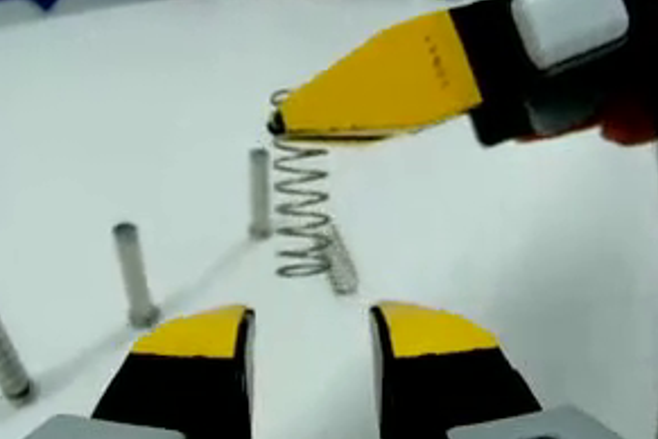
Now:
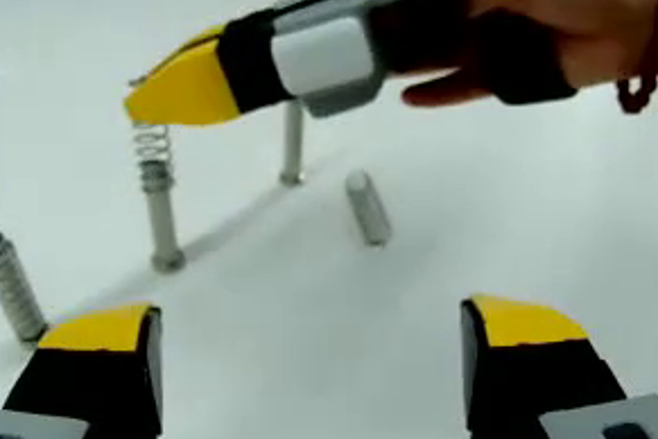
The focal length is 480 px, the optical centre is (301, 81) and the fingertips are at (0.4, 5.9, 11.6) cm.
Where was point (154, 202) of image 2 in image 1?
[127, 260]
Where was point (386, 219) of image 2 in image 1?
[353, 267]
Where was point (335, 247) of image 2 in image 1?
[305, 298]
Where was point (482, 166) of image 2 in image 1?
[443, 212]
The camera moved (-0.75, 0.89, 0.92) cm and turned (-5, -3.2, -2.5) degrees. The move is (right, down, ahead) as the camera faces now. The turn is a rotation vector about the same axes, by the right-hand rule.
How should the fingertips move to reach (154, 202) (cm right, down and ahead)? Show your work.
In image 1: (127, 260)
Lens distortion: too large to triangulate
Estimated depth ≈ 20.1 cm
Right of the camera ≈ -6.5 cm
Down from the camera ≈ 5.4 cm
From the fingertips = (right, down, depth) − fingertips = (-6.5, 5.4, 20.1) − (0.4, 5.9, 11.6) = (-6.9, -0.5, 8.5) cm
Would closing now pinch that exact spot? no
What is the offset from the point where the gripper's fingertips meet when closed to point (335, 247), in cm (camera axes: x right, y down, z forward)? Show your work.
In image 1: (305, 298)
Lens distortion: too large to triangulate
Estimated depth ≈ 24.1 cm
Right of the camera ≈ 1.8 cm
Down from the camera ≈ 8.7 cm
From the fingertips = (right, down, depth) − fingertips = (1.8, 8.7, 24.1) − (0.4, 5.9, 11.6) = (1.4, 2.8, 12.5) cm
Would closing now pinch that exact spot? no
